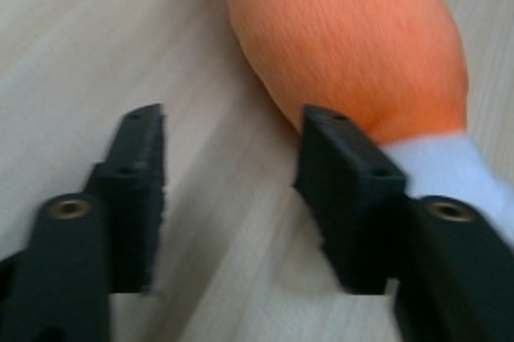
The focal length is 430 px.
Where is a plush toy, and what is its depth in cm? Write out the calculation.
Position in the image: (346, 30)
Edge pixels: (282, 110), (456, 33)
Apparent size = sqrt((456 - 282)**2 + (110 - 33)**2) = 190 px
Physical size ~ 5.5 cm
Depth = focal length * physical size / apparent size = 430 * 5.5 / 190 = 12.4 cm
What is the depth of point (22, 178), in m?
0.13
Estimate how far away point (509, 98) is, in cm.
18.5
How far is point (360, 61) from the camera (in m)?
0.12
